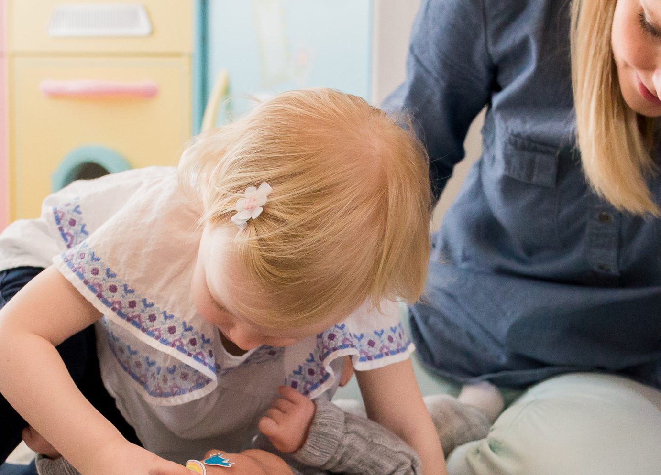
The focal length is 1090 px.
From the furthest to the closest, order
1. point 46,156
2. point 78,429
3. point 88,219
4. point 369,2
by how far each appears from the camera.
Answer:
1. point 46,156
2. point 369,2
3. point 88,219
4. point 78,429

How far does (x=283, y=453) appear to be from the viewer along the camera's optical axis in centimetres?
93

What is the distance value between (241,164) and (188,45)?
138 centimetres

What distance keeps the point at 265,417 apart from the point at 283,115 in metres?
0.26

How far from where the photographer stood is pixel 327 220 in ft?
2.50

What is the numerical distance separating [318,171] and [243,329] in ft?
0.43

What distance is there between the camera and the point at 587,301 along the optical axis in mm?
1118

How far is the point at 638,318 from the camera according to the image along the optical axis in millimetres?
1130

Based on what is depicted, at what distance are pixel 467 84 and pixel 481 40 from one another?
2.0 inches

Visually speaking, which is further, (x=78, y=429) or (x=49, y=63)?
(x=49, y=63)

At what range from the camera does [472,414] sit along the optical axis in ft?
3.71

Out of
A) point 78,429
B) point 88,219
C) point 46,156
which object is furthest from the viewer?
point 46,156

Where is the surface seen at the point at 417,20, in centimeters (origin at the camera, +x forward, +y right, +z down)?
(117, 9, -23)

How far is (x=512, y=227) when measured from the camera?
3.77 feet

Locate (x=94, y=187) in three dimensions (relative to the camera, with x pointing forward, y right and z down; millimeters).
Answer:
(1023, -220, -46)

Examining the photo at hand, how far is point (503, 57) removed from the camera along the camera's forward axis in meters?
1.10

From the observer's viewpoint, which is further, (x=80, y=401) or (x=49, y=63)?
(x=49, y=63)

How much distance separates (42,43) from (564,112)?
1430 mm

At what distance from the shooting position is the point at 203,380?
0.91 meters

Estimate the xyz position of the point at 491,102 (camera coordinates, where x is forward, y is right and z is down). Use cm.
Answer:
(116, 17, -14)

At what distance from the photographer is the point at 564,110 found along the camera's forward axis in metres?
1.08

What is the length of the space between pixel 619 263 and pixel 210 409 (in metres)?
0.45

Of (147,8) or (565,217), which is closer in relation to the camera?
(565,217)
